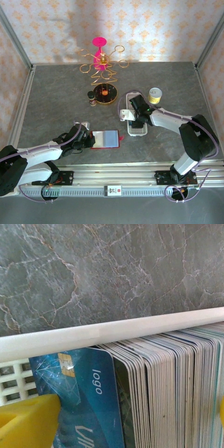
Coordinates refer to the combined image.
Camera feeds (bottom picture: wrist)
Looking at the image, does the blue card at (88,401) sit to the right of the end effector? Write 1 for yes and 0 for no. Answer: 0
Using the camera on my hand, how far up or down is the blue card at (88,401) from where I point? Answer in a sentence. Answer: Go 15 millimeters up.
